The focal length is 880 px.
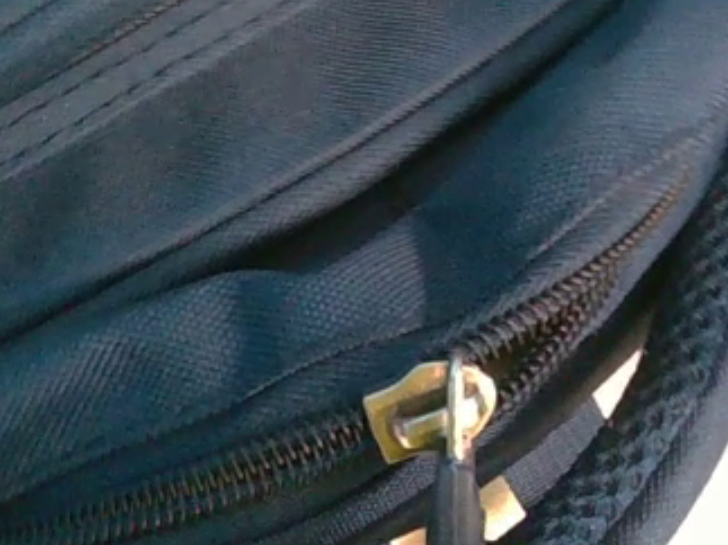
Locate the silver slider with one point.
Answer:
(429, 408)

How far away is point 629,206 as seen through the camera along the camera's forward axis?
0.127 metres

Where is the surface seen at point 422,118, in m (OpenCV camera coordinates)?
(0.010, -0.025, 0.146)

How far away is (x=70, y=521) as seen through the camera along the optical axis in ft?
0.390

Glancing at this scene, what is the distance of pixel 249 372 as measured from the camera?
123 mm

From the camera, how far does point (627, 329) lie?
13.5 centimetres

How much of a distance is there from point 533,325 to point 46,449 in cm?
6.8

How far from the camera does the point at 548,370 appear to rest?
127mm

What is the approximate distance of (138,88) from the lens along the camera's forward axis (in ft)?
0.445

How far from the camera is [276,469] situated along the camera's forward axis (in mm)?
118

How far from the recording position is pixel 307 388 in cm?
12.2

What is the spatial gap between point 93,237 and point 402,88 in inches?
2.12

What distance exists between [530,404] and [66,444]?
65 millimetres

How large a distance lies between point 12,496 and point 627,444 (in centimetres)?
8.4

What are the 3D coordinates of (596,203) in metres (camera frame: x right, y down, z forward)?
(0.034, -0.010, 0.125)
